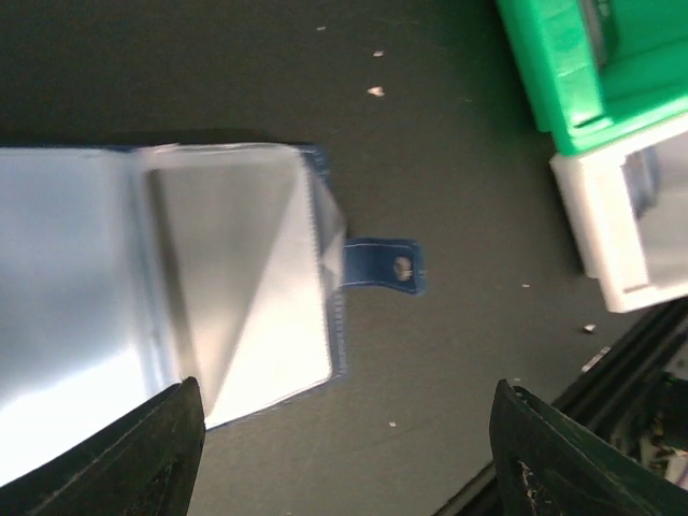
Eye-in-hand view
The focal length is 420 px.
To move the white bin seen at x=629, y=226 toward the middle of the image, do I slide it left or right? left
Going by the picture, should the card holder seen at x=161, y=290 be shifted right or left to make it more off-centre? left
